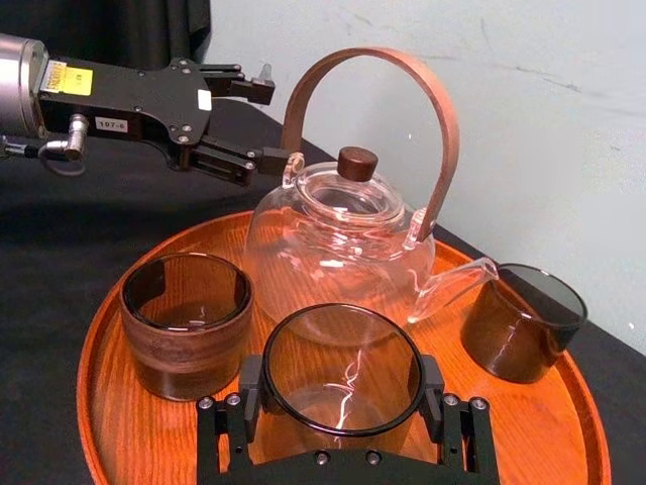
Work out how much farther pixel (54, 43) lies from the camera than pixel (604, 278) does. (Unit: centimeters) Return JSON.
Answer: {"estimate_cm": 42.4}
Which is further into the scene, pixel (41, 132) or pixel (24, 206)? Return JSON.
Answer: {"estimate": "pixel (24, 206)"}
What is the distance between pixel (54, 43) and pixel (335, 28), measured point to point, in centimeters? Return JSON.
Answer: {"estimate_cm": 60.4}
